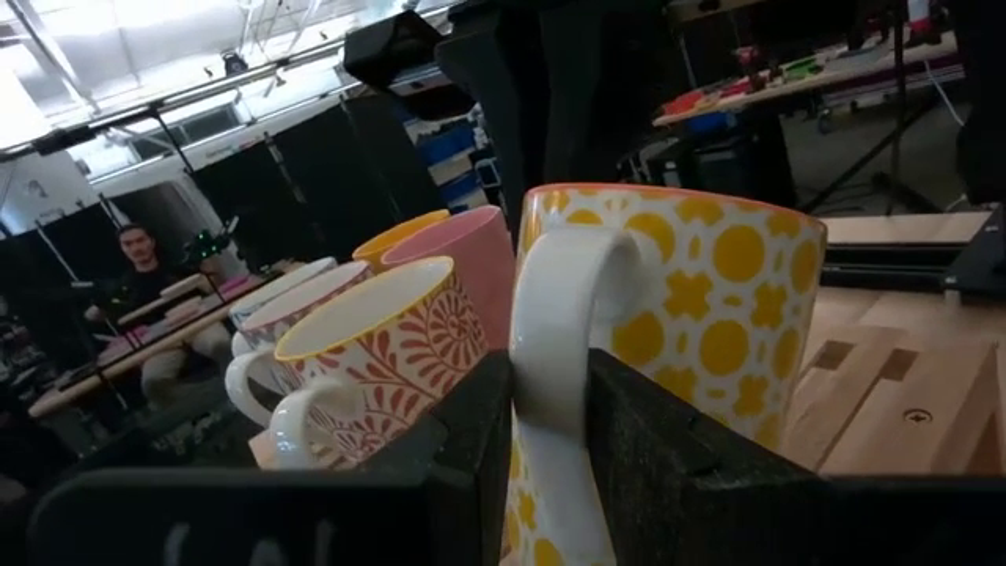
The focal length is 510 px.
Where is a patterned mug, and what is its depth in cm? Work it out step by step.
Location: (382, 351)
Endpoints: (269, 428), (470, 304)
Span in the image = √((470 - 269)² + (428 - 304)²) = 236 px
Actual span ≈ 8.9 cm
Distance = focal length · actual span / span in the image = 510 · 8.9 / 236 = 19.2 cm
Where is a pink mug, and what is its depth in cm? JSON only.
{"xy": [469, 236], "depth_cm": 31.0}
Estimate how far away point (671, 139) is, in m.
3.065
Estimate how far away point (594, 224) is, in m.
0.118
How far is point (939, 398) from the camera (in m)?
0.189
